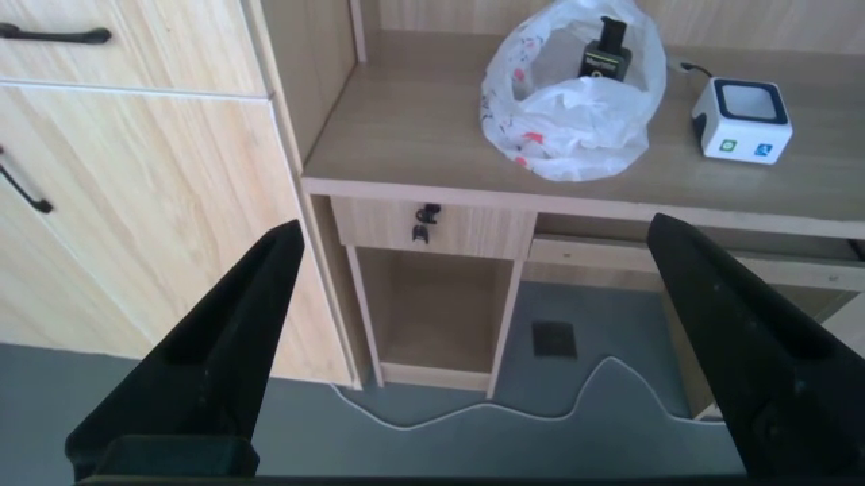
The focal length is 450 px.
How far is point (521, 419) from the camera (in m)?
0.975
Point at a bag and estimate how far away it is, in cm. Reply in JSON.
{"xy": [575, 88], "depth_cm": 45.8}
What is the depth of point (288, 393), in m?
0.984
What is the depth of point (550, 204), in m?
0.532
